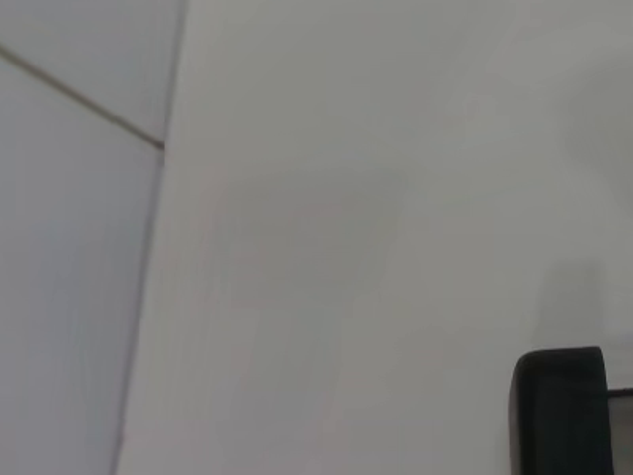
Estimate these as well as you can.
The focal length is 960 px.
Prompt: I'd like the distance from the camera to pixel x=608, y=276. In centimetres, please.
Response: 30.3

Prompt: What is the distance between pixel x=630, y=235 and pixel x=372, y=338, measured point to point? In centimetres, please.
Response: 9.7

Prompt: Please tell me whether pixel x=630, y=235 or pixel x=361, y=37 is farther from the camera.
Response: pixel x=361, y=37

